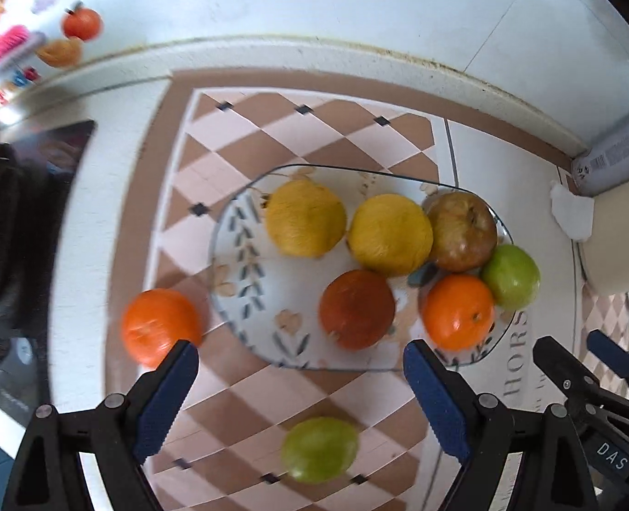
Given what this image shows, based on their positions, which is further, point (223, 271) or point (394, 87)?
point (394, 87)

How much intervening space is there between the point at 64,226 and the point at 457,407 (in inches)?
14.05

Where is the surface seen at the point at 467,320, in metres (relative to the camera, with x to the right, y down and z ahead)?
(0.113, 0.047, 0.181)

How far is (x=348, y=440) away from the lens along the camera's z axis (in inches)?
6.86

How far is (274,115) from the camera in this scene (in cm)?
25.9

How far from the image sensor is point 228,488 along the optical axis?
0.19 m

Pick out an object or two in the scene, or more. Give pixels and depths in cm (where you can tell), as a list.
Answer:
- green apple (511, 277): 18.6 cm
- dark orange fruit (357, 310): 17.3 cm
- brownish apple (463, 232): 18.7 cm
- patterned glass plate (242, 291)
- green fruit (320, 450): 16.4 cm

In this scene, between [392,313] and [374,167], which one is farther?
[374,167]

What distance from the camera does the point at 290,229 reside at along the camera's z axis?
18.0 cm

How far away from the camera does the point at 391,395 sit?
8.66 inches

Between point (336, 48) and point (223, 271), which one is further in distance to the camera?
point (336, 48)

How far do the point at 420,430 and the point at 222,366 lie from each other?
0.630 feet

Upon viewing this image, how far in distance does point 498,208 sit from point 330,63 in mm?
247

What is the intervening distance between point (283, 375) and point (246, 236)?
118mm

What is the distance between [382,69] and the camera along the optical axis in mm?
260

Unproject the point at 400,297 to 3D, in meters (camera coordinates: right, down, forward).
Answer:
(0.074, 0.035, 0.229)

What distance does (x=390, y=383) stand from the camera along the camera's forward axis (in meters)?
0.22

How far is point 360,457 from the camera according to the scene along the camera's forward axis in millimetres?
206
